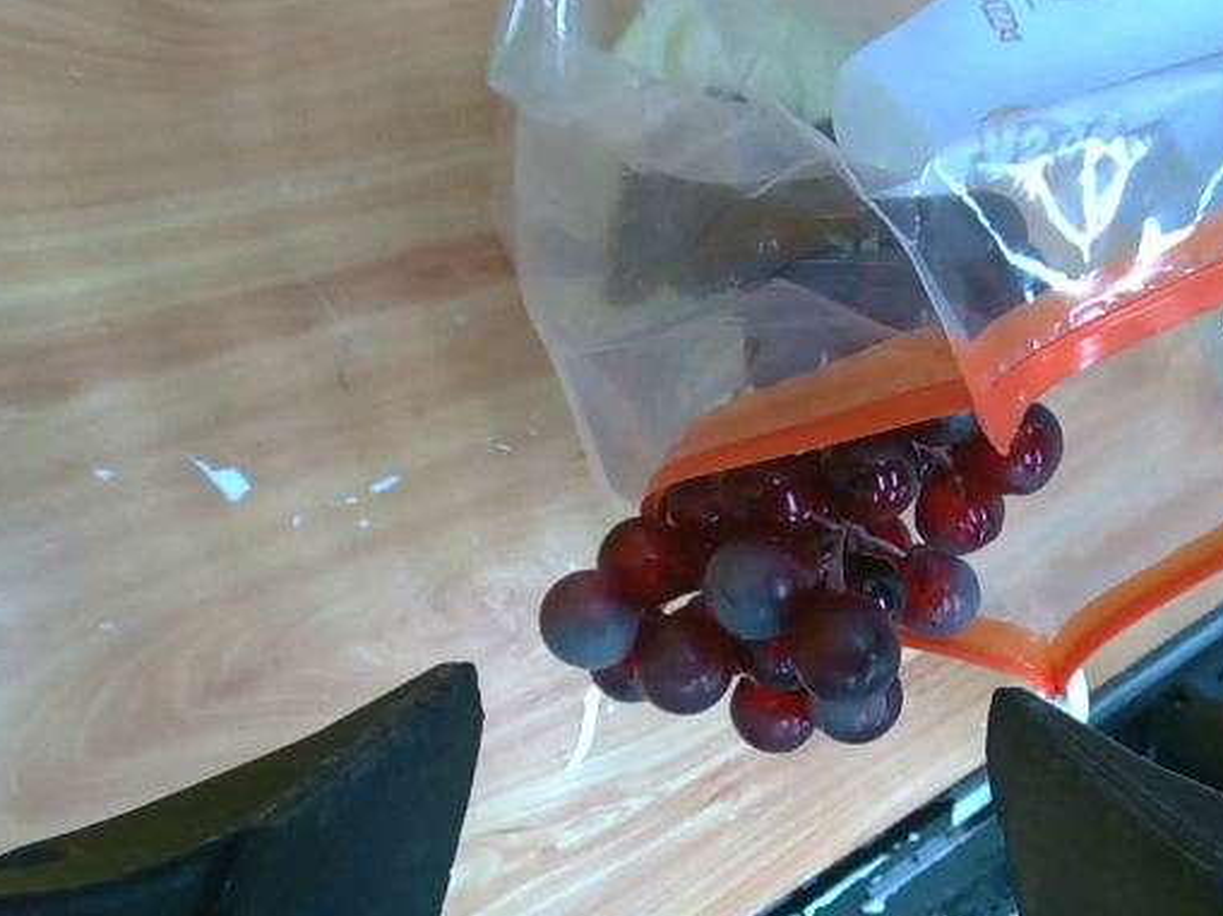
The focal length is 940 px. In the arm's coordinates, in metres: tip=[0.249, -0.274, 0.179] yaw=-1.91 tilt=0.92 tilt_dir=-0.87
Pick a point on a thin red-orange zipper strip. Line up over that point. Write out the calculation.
Thin red-orange zipper strip: pixel (1200, 258)
Spot straight below the gripper: (615, 649)
Gap right in the picture: about 0.025 m
Gap up in the picture: about 0.062 m
Picture right, in the arm's axes = (cos(yaw), sin(yaw)) = (cos(-1.91), sin(-1.91)) = (-0.333, -0.943)
Picture up, in the arm's axes = (-sin(yaw), cos(yaw)) = (0.943, -0.333)
Move = gap right * picture right + gap up * picture up = 0.025 * (-0.333, -0.943) + 0.062 * (0.943, -0.333) = (0.050, -0.044) m
Goal = tip + move = (0.249, -0.274) + (0.050, -0.044) = (0.299, -0.318) m
Distance to move = sqrt(0.050^2 + (-0.044)^2) = 0.067 m
Lined up before the move (within 0.02 m)? 0.067 >= 0.02, so no
